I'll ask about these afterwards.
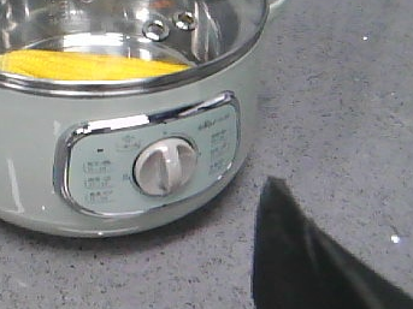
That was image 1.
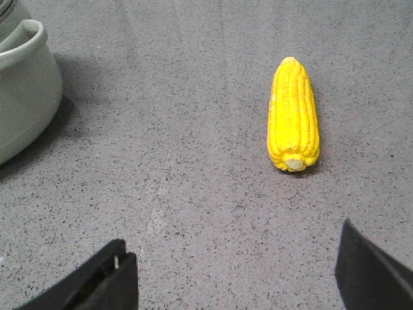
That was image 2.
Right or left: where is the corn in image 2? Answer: right
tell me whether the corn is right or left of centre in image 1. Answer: left
